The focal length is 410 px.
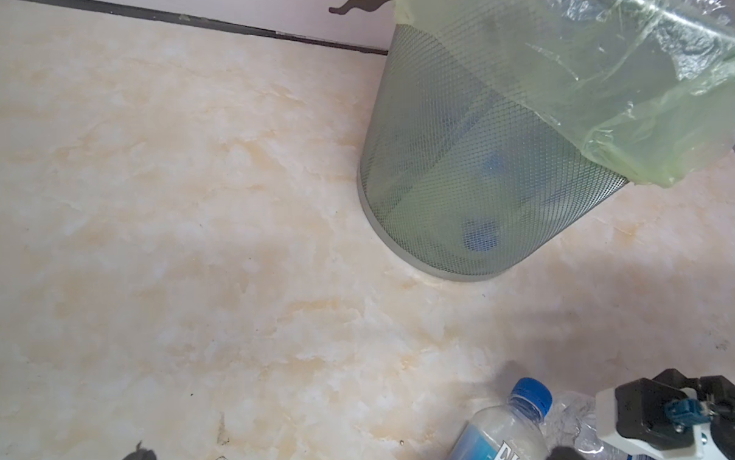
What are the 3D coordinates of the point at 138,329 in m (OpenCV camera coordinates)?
(-0.186, 0.076, 0.320)

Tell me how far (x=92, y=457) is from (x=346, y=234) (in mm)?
269

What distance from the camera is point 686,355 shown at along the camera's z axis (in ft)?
1.529

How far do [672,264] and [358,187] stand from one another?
16.22 inches

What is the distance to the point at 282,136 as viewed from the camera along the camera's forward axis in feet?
1.527

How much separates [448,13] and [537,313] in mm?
309

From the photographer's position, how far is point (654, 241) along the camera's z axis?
54.8cm

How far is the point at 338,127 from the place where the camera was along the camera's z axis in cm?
49.7

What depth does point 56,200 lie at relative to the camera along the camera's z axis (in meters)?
0.355

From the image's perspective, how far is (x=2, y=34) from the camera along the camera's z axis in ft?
1.402

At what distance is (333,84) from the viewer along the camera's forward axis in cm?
53.2

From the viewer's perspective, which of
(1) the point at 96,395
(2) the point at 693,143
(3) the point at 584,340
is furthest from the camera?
(3) the point at 584,340

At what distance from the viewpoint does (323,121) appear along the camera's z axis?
49.6 centimetres

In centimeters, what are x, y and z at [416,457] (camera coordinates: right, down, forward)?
(4.0, 17.4, 33.3)

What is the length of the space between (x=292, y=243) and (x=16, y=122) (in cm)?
28.8

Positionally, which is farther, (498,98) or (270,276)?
(270,276)

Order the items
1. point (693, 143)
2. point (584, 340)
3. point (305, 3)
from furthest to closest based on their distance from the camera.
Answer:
point (305, 3) → point (584, 340) → point (693, 143)

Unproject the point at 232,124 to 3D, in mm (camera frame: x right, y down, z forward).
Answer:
(-152, -110, 453)

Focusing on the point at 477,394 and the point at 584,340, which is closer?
the point at 477,394

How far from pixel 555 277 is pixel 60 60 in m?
0.590

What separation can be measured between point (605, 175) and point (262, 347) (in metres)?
0.285

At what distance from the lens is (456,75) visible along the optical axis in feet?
0.882

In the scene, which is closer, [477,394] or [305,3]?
[477,394]
